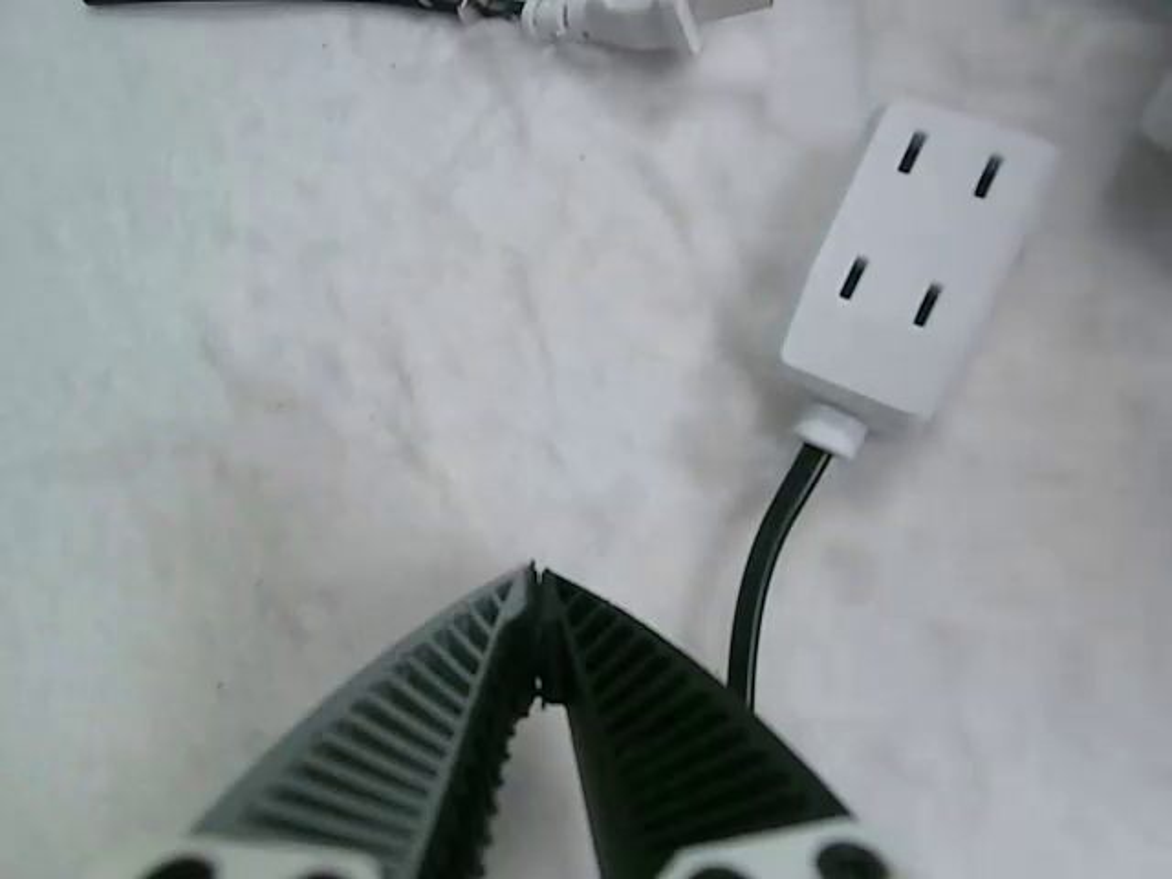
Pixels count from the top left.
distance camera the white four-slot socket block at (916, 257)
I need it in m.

Approximately 0.120 meters.

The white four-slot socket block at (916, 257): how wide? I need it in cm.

Approximately 2.5 centimeters.

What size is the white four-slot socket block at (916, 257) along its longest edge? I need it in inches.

Approximately 1.8 inches.

